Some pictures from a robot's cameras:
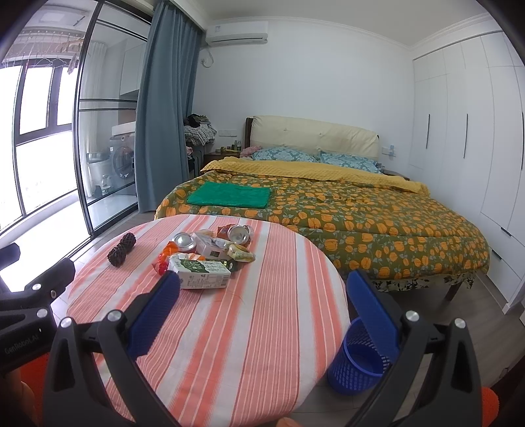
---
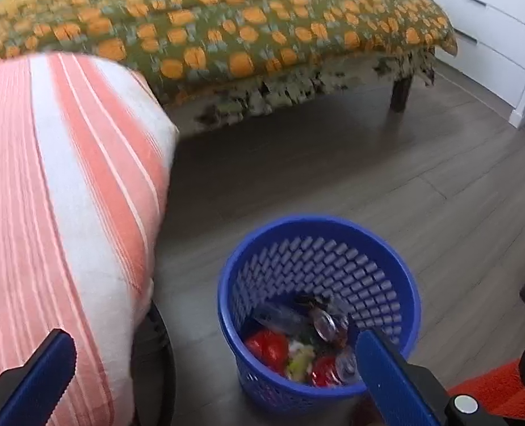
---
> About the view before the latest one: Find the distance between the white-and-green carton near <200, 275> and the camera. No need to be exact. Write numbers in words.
Thirty-five centimetres
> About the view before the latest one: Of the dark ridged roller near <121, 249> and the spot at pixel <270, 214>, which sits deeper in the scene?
The spot at pixel <270, 214>
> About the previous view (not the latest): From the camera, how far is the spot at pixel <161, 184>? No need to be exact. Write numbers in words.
One hundred eighty-eight centimetres
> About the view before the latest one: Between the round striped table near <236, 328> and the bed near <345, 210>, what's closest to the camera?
The round striped table
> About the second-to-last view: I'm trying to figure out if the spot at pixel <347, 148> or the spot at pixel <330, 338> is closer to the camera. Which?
The spot at pixel <330, 338>
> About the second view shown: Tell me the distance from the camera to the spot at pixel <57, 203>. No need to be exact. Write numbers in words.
Nineteen centimetres
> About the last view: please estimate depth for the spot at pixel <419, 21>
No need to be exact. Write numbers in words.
Eighty-five centimetres
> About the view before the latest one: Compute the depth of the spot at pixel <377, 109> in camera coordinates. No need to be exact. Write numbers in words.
Two hundred thirteen centimetres
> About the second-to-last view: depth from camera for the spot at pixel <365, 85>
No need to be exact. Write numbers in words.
Two hundred three centimetres
